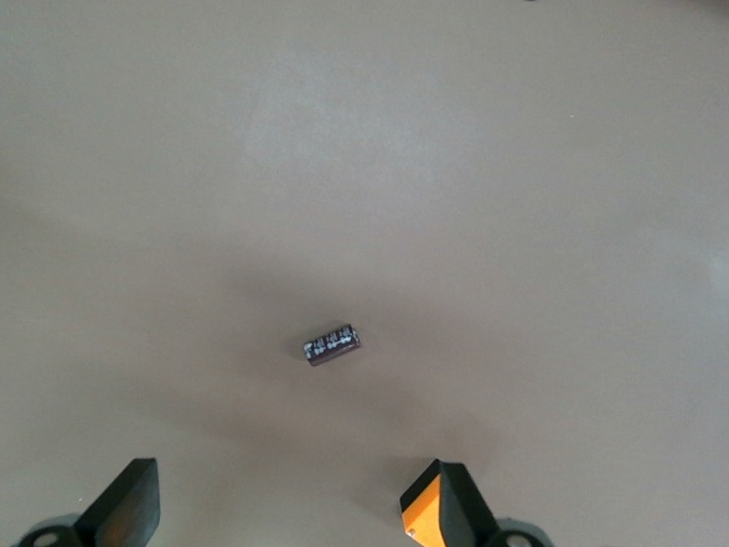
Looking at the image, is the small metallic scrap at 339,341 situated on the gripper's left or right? right
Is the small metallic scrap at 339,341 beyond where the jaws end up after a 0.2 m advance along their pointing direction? yep
